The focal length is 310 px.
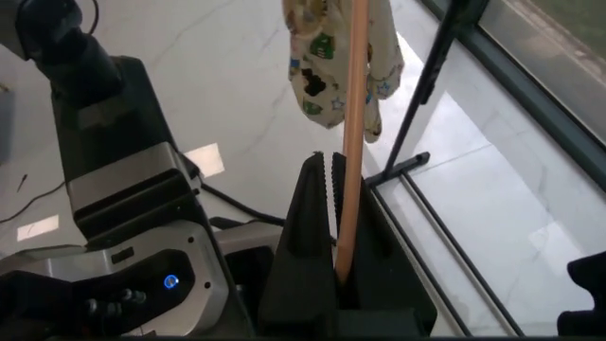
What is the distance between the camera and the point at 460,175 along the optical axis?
1.12 meters

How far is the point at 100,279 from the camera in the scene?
0.35 meters

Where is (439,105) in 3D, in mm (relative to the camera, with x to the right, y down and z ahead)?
(565, -259, 1241)

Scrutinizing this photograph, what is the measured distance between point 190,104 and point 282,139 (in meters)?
0.47

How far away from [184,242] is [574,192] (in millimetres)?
1277

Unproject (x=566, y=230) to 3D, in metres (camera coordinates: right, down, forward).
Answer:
(0.881, 0.204, 0.999)

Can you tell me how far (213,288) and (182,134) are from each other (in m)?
1.11

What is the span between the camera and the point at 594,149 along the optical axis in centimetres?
104.3

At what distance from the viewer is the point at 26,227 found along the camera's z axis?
1.19 m

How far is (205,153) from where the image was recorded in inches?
50.54

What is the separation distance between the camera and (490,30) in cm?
129.9

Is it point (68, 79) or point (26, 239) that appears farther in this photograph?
point (26, 239)

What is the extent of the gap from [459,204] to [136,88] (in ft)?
3.44

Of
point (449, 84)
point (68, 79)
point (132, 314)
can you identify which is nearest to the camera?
point (132, 314)

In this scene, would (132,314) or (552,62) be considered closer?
(132,314)

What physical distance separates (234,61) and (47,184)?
965mm

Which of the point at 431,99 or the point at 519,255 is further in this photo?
the point at 431,99

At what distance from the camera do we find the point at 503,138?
1151mm

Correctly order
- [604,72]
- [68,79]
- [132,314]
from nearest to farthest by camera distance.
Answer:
[132,314] < [68,79] < [604,72]

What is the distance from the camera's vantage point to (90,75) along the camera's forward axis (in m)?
0.44

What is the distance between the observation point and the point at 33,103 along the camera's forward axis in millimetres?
1463

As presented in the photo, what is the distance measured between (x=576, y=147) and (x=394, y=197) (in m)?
0.66

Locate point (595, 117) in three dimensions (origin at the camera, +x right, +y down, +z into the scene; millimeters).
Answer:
(1027, -178, 1053)
